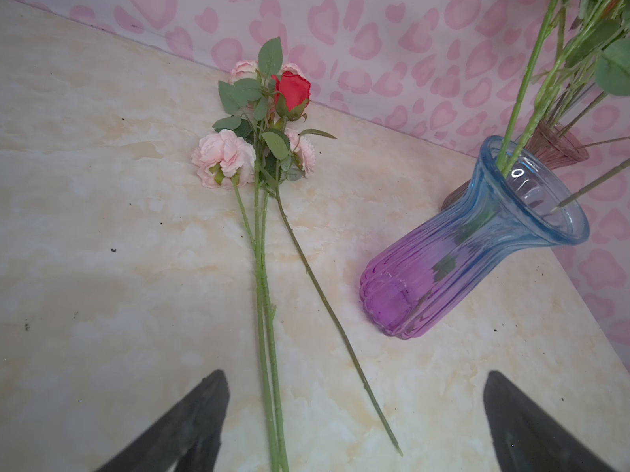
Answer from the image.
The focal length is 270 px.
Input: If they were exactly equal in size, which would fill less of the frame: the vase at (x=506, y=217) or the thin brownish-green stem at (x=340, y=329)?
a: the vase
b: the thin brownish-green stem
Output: b
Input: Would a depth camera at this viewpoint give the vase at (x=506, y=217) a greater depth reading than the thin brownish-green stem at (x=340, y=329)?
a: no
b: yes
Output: a
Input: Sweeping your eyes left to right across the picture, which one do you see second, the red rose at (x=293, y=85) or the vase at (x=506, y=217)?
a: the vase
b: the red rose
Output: a
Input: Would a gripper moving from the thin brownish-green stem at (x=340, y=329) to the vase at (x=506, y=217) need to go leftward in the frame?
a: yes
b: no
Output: b
